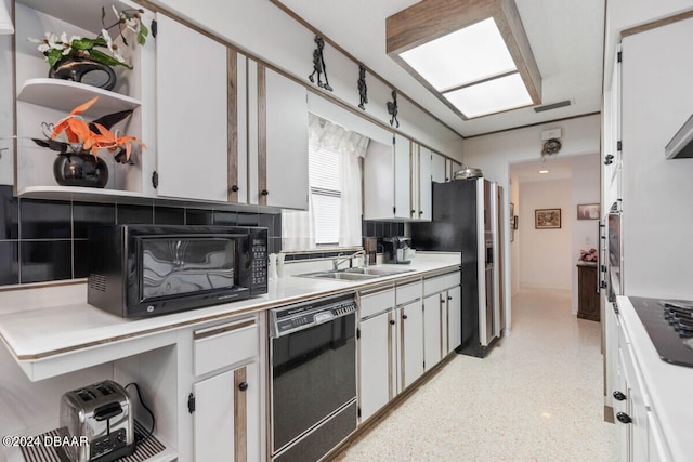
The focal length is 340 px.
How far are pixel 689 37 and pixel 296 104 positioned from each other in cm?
194

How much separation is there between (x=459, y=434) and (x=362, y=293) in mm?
1097

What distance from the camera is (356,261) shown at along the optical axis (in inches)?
125

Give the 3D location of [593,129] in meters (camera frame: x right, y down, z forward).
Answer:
(2.89, -1.19, 3.97)

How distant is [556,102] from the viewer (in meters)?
3.61

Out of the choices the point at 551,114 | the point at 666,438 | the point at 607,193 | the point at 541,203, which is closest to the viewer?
the point at 666,438

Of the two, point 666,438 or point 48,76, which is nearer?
point 666,438

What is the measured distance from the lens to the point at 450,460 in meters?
1.92

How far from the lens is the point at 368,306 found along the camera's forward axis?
217 centimetres

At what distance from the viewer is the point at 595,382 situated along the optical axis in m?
2.87

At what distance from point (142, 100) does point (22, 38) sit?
1.58 ft

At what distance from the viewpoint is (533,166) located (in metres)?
5.77

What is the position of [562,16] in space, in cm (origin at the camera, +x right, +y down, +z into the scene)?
(142, -140, 223)

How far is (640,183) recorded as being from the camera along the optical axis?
1578mm

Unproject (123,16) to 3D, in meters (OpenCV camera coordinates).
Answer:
(-0.89, -0.86, 1.36)

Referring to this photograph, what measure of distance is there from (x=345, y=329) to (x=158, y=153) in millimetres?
1318

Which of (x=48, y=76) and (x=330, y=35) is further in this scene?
(x=330, y=35)

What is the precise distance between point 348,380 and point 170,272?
120 cm

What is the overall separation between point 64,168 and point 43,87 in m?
0.31

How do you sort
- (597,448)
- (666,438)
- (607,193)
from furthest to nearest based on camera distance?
1. (607,193)
2. (597,448)
3. (666,438)

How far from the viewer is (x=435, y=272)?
3.08m

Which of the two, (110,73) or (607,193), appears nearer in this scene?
(110,73)

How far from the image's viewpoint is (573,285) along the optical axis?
5285mm
